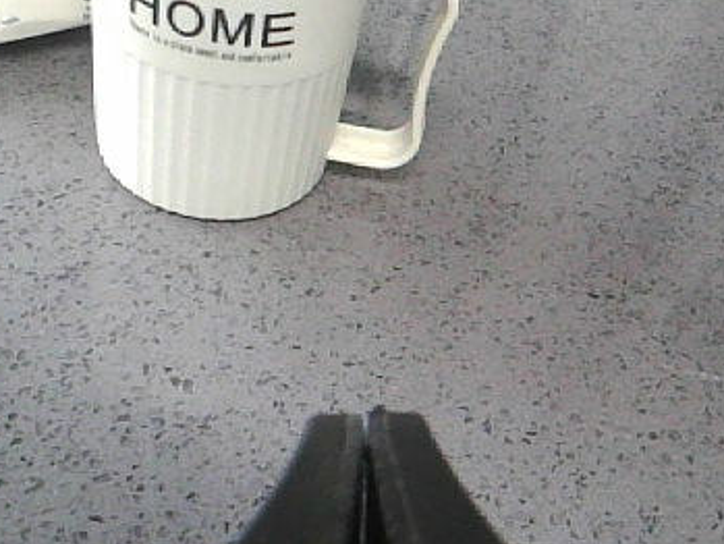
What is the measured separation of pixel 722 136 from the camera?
404 millimetres

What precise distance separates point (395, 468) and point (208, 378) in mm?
184

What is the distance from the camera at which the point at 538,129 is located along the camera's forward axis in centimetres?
38.5

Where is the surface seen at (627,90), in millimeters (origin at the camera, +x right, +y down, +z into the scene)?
(108, -74, 415)

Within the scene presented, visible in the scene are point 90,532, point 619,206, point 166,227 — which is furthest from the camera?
point 619,206

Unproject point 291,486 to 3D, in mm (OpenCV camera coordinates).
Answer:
(-6, 20, 94)

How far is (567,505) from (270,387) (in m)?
0.084

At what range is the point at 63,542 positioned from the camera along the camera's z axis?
23.6 centimetres

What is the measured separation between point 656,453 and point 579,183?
114mm

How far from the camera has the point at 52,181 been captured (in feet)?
1.038

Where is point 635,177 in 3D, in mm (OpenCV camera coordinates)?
(100, -35, 374)

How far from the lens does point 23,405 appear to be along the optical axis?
0.849ft

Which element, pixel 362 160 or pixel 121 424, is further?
pixel 362 160

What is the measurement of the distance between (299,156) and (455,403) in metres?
0.089

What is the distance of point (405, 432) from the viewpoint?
107mm

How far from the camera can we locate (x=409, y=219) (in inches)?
13.21

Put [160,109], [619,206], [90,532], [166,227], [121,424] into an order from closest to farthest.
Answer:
1. [90,532]
2. [121,424]
3. [160,109]
4. [166,227]
5. [619,206]

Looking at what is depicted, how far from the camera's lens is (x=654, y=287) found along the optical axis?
1.097 ft

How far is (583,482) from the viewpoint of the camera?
27.5cm

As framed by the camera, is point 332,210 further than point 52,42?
No

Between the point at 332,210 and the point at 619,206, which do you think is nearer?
the point at 332,210

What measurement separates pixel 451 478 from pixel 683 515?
0.647ft
